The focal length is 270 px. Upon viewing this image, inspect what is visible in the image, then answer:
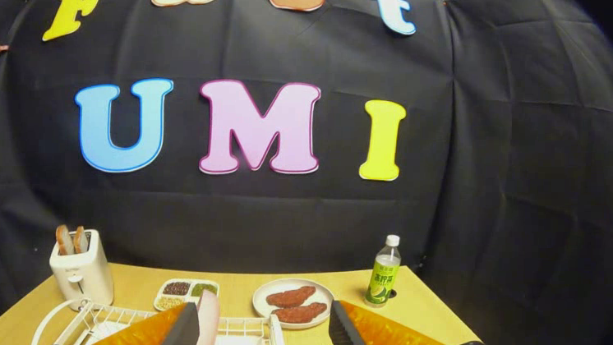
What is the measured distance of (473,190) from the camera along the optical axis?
913 millimetres

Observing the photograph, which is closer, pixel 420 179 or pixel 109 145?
pixel 109 145

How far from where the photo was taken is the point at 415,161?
940mm

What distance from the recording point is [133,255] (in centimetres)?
69.5

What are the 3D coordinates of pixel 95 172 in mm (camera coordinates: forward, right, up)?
(632, -628, 16)

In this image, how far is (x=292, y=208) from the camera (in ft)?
2.694

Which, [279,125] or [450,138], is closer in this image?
[279,125]

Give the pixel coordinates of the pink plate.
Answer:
[206,338]

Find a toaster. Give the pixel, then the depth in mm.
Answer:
[83, 272], 392 mm

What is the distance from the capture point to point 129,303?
48.2 centimetres

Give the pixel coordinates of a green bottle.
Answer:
[384,272]

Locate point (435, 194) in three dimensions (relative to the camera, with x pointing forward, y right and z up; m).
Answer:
(0.995, 0.525, -0.087)

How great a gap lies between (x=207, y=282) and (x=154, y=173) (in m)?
0.391

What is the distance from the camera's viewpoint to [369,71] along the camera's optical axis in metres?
0.845

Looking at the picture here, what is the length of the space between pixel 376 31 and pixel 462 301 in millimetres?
1237

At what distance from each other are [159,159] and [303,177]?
43.4 cm

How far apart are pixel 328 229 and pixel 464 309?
735 millimetres

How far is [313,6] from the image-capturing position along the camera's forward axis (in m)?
0.768

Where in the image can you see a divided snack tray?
[185,292]

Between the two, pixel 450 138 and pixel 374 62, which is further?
pixel 450 138

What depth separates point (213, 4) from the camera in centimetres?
67.1
